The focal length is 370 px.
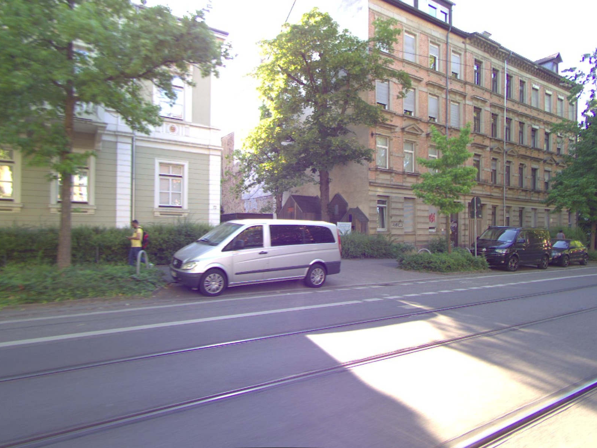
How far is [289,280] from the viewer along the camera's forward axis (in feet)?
36.7

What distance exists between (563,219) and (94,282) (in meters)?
41.1

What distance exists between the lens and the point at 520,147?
31527 millimetres

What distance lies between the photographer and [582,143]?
81.6 ft

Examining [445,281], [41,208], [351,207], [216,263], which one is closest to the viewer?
[216,263]

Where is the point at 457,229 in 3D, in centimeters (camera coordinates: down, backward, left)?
(38, -2672, -1129)

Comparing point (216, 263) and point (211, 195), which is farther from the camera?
point (211, 195)

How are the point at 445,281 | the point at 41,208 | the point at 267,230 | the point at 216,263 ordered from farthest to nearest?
1. the point at 41,208
2. the point at 445,281
3. the point at 267,230
4. the point at 216,263

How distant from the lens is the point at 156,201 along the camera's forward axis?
15.1 m

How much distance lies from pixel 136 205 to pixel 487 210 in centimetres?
2516

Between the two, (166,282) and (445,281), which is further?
(445,281)

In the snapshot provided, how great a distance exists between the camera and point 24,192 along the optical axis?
481 inches

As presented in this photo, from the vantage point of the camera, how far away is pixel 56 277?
7897mm

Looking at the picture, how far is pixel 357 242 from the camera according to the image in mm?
18726

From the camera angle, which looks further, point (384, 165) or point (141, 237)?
point (384, 165)

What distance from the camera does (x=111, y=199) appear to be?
13746mm

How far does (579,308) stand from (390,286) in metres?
4.12

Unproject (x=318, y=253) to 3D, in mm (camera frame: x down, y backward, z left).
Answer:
(845, -10888, -572)

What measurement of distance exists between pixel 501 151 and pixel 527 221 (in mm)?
6902

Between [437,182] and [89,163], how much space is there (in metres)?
13.8

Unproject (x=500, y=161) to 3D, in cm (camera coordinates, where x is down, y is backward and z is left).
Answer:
(-468, -2962, -1582)

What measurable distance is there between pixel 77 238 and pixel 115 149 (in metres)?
3.76

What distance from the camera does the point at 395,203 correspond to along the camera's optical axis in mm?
22932
